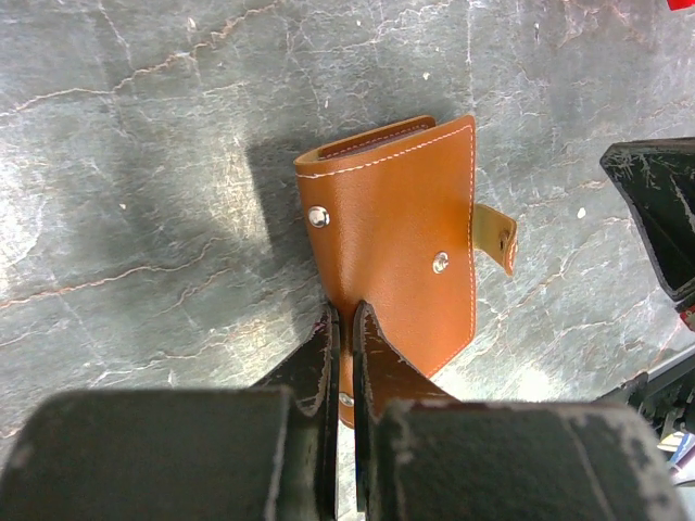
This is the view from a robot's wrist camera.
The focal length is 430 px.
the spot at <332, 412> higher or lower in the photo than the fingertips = lower
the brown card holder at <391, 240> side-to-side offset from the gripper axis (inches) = right 0.6
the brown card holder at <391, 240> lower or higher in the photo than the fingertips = higher
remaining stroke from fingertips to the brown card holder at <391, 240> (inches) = 0.6
